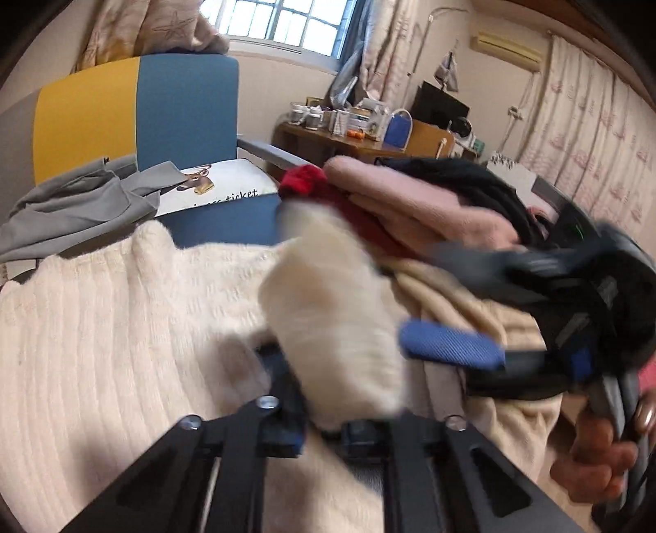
Comparing how far the point at (199, 115) and the point at (402, 220) are from the camera, the farther is the point at (199, 115).
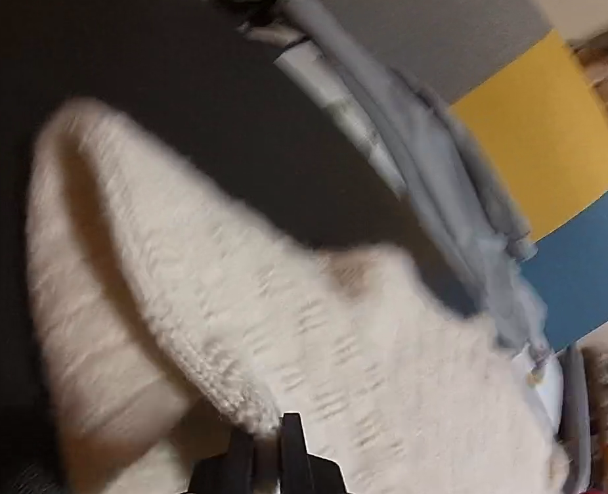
Comparing how far the point at (30, 461) and the point at (423, 400) are from the camera, the farther is the point at (423, 400).
